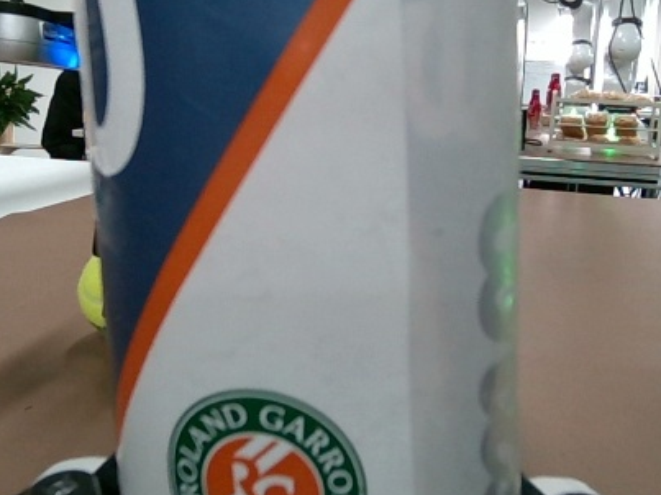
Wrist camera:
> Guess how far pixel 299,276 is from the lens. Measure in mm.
83
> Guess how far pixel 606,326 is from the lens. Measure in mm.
483
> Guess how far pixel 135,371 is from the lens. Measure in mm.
95
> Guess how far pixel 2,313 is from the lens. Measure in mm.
477
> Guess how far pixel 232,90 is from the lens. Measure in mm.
79
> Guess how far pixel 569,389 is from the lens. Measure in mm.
386
